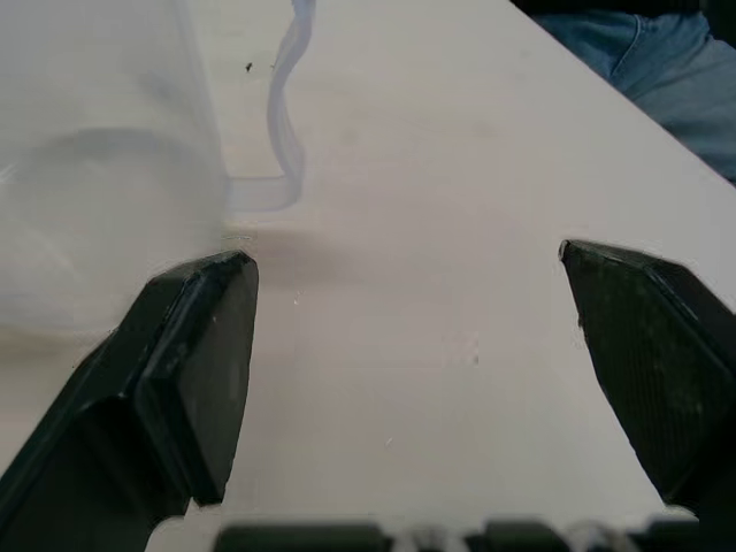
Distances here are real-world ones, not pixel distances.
Kindly provide the distance between pixel x=177, y=484 and pixel x=656, y=353. Round it.
Answer: ~7 centimetres
distance camera pixel x=177, y=484
Round it.
Answer: ~6 centimetres
How much distance separates the camera from pixel x=188, y=280? Round it.
Answer: ~7 centimetres
Tell me the distance from the camera to pixel x=656, y=353. Round it.
Answer: ~7 centimetres
Work out how far pixel x=236, y=271 is from the camera's viewpoint. Round it.
Answer: ~8 centimetres
